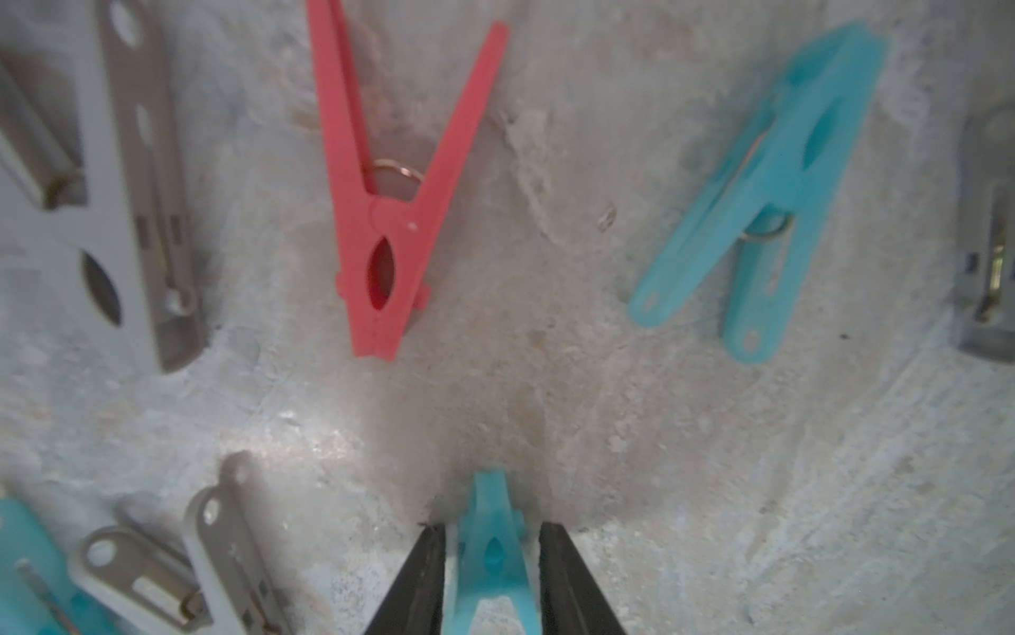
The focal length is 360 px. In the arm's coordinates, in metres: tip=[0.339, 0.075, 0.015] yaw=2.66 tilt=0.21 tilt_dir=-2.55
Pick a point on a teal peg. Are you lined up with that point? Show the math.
Teal peg: pixel (495, 554)
Going straight down, the gripper lands at: (494, 540)
Error right in the picture ≈ -0.001 m
Error up in the picture ≈ 0.005 m, ignoring height (the point only appears below the landing spot because of the viewpoint)
Picture right, in the arm's axes = (cos(yaw), sin(yaw)) = (cos(2.66), sin(2.66)) = (-0.886, 0.463)
Picture up, in the arm's axes = (-sin(yaw), cos(yaw)) = (-0.463, -0.886)
Move = error right · picture right + error up · picture up = -0.001 · (-0.886, 0.463) + 0.005 · (-0.463, -0.886) = (-0.001, -0.005) m
New position = tip + move = (0.339, 0.075) + (-0.001, -0.005) = (0.338, 0.070) m
Length of the move = √((-0.001)² + (-0.005)²) = 0.005 m
Lined up (within 0.02 m)? 0.005 < 0.02, so yes
